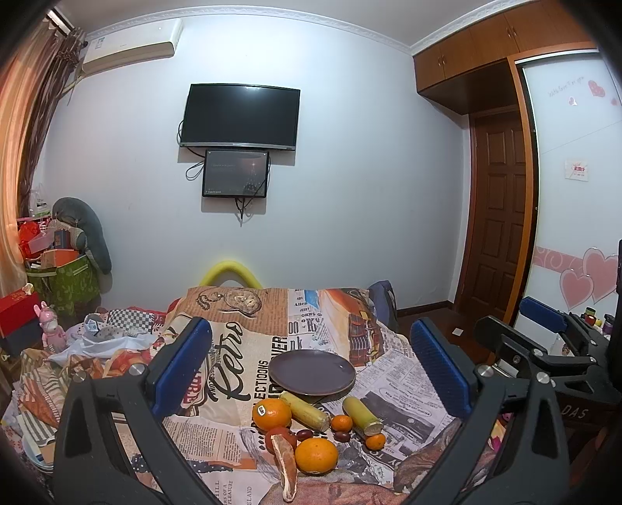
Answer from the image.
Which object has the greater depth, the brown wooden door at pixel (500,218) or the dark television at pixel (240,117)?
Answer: brown wooden door
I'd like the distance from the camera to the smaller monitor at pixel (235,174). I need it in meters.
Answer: 1.30
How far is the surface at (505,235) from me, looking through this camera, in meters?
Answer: 1.55
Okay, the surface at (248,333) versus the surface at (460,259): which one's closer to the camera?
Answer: surface at (248,333)
